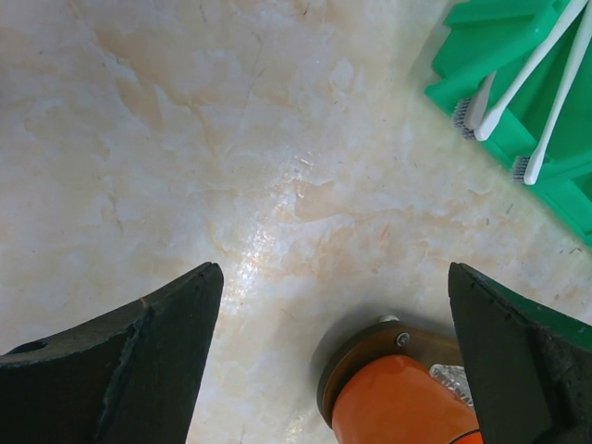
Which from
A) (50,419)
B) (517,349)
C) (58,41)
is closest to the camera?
(50,419)

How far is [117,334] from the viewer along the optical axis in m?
0.085

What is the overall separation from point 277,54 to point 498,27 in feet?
0.405

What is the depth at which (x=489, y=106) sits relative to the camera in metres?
0.226

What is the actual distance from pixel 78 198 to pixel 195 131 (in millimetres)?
67

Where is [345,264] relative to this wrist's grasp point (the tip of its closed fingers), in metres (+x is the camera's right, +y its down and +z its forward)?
(0.022, 0.011, 0.138)

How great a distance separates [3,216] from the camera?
0.202 meters

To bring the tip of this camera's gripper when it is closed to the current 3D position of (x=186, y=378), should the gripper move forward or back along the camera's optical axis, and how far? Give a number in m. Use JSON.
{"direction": "back", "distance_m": 0.031}

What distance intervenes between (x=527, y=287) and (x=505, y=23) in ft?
0.899

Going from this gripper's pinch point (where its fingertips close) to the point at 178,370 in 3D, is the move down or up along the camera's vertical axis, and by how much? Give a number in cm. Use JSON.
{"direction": "down", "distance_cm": 2.1}

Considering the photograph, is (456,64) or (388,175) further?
(388,175)

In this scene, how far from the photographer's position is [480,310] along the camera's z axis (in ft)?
0.366

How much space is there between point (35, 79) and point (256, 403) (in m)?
0.244

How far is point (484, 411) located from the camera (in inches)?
4.31

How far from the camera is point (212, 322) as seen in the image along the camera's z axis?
0.465 feet

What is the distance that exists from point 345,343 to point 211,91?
0.190m

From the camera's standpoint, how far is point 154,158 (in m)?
0.217

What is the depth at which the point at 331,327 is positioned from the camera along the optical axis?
11.87 inches

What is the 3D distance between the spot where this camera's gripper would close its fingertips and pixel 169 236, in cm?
12.1

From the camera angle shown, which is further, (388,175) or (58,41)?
(388,175)

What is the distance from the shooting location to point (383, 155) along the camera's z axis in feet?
0.878

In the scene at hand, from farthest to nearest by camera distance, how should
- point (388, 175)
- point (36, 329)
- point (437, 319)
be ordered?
point (437, 319) > point (388, 175) > point (36, 329)

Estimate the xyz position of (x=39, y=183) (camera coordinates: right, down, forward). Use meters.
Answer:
(-0.122, -0.018, 0.202)

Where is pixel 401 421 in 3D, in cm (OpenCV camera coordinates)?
(6.3, 11.9, 23.2)

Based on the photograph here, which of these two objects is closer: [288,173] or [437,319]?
[288,173]

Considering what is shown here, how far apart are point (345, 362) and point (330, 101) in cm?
17.8

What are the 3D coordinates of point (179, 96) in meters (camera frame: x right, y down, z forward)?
(-0.059, -0.064, 0.211)
